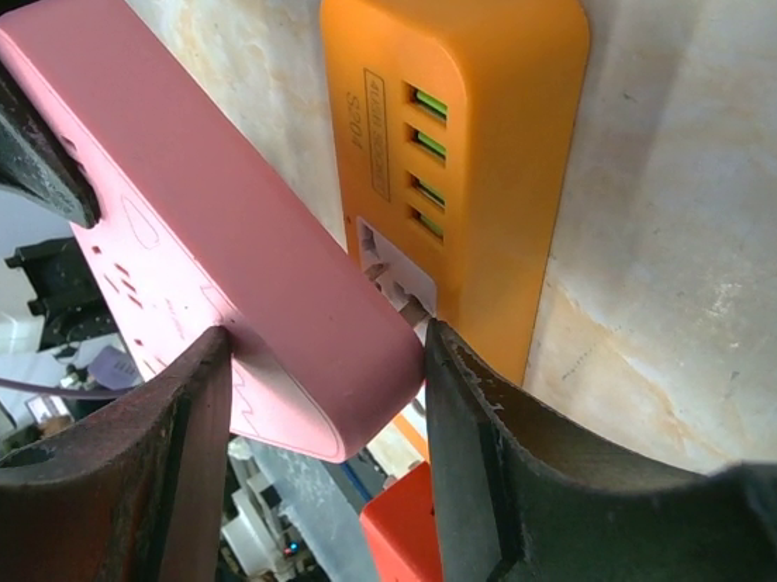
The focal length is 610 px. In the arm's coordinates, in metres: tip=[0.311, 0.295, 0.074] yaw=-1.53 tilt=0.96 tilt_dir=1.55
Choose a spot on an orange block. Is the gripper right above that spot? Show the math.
Orange block: pixel (399, 512)
Where the gripper would land: (411, 287)
Gap right in the image ≈ 0.021 m
Gap up in the image ≈ -0.095 m
Image right, in the arm's axes = (cos(yaw), sin(yaw)) = (cos(-1.53), sin(-1.53)) = (0.041, -0.999)
Image up, in the arm's axes = (-sin(yaw), cos(yaw)) = (0.999, 0.041)
Move = gap right × image right + gap up × image up = 0.021 × (0.041, -0.999) + (-0.095) × (0.999, 0.041) = (-0.094, -0.025) m
Goal = tip + move = (0.311, 0.295) + (-0.094, -0.025) = (0.217, 0.270) m
Length of the move = √((-0.094)² + (-0.025)²) = 0.097 m
Lined up (within 0.02 m)? 0.097 ≥ 0.02, so no
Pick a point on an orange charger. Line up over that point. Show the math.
Orange charger: pixel (453, 33)
Where the gripper would land: (411, 287)
Gap right in the image ≈ 0.002 m
Gap up in the image ≈ 0.072 m
Image right, in the arm's axes = (cos(yaw), sin(yaw)) = (cos(-1.53), sin(-1.53)) = (0.041, -0.999)
Image up, in the arm's axes = (-sin(yaw), cos(yaw)) = (0.999, 0.041)
Move = gap right × image right + gap up × image up = 0.002 × (0.041, -0.999) + 0.072 × (0.999, 0.041) = (0.072, 0.001) m
Goal = tip + move = (0.311, 0.295) + (0.072, 0.001) = (0.383, 0.296) m
Length of the move = √(0.072² + 0.001²) = 0.072 m
Lined up to begin with (within 0.02 m)? 0.072 ≥ 0.02, so no
